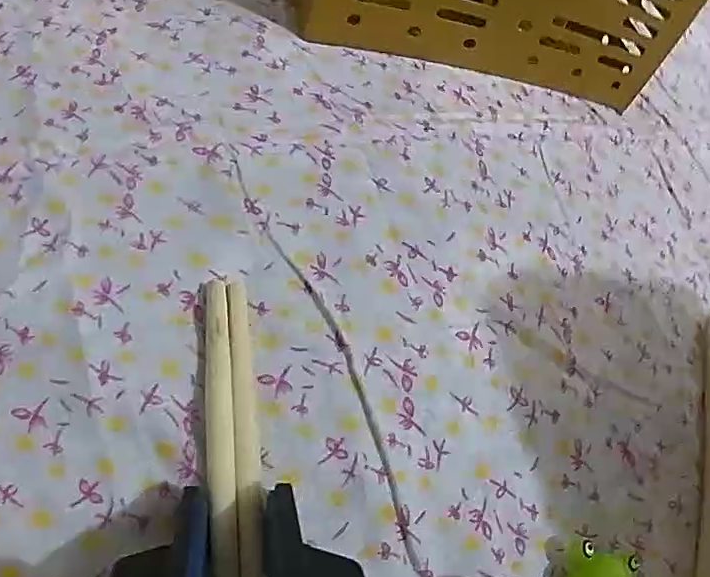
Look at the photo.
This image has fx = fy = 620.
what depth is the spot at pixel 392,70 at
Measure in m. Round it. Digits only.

0.21

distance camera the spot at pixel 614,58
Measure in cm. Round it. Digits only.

23

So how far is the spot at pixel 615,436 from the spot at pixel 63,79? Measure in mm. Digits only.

192

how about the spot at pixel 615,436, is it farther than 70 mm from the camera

Yes.

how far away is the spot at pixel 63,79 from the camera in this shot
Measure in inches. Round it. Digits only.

6

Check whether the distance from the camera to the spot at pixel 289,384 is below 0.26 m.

Yes.

